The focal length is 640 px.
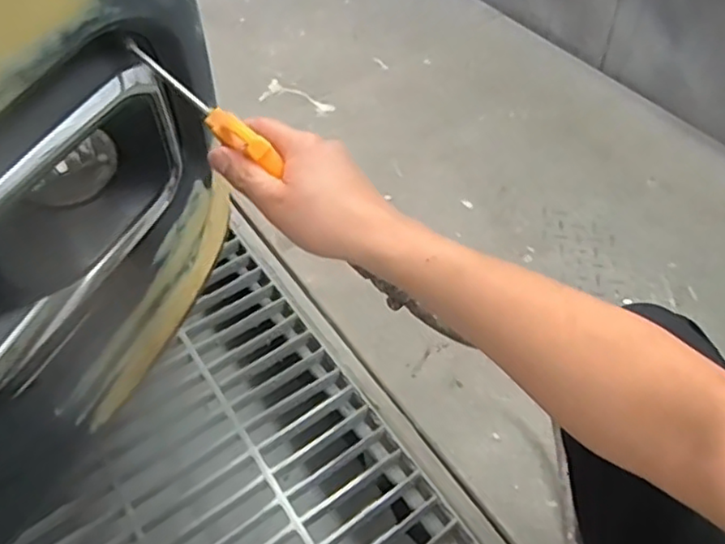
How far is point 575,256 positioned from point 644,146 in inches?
14.27

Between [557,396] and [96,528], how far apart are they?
2.848ft

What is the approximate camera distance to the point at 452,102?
1475 mm

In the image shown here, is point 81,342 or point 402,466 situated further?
point 402,466

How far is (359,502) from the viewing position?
118.4 centimetres

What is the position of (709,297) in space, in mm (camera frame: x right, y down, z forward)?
(613, 45, 1107)

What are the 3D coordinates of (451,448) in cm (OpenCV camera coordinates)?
(13.2, 25.8, 95.4)

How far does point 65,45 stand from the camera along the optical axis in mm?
396

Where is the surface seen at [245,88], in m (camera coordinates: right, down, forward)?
(-0.275, -0.433, 1.510)

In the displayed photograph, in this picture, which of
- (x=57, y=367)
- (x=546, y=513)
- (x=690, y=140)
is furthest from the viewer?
(x=690, y=140)

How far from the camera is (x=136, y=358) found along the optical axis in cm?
61.9

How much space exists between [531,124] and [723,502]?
1168 mm

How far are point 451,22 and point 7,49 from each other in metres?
1.482

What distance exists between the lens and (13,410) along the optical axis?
20.09 inches

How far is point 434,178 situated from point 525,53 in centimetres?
49.2

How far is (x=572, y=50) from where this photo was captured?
1.633 metres

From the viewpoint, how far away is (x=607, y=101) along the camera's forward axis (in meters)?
1.437

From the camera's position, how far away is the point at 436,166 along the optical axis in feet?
4.416

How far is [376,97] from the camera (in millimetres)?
1530

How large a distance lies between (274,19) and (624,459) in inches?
65.34

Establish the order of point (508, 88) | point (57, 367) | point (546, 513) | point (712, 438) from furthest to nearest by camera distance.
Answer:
point (508, 88) > point (546, 513) > point (57, 367) > point (712, 438)
